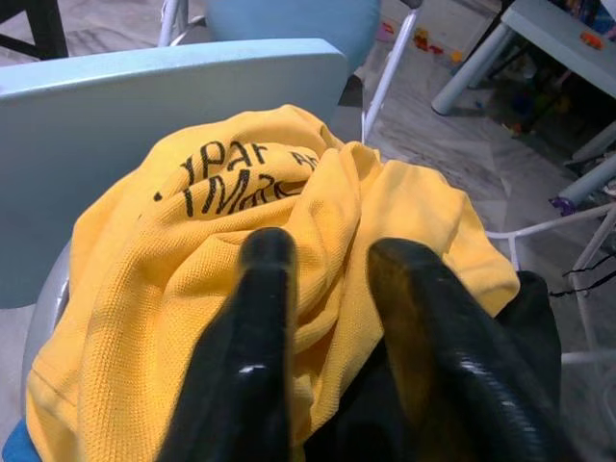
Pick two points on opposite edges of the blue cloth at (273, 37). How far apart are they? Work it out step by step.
Actual size ≈ 29.0 cm
Edge pixels: (213, 37), (374, 37)
Apparent size = 374 - 213 = 161 px
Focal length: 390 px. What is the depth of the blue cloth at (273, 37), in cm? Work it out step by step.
Distance = focal length · actual size / apparent size = 390 · 29.0 / 161 = 70.2 cm
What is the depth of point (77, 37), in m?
1.182
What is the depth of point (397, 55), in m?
0.750
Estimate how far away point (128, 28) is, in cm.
128.8
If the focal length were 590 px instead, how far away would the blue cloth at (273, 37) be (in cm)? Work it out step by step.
Distance = focal length · actual size / apparent size = 590 · 29.0 / 161 = 106.3 cm
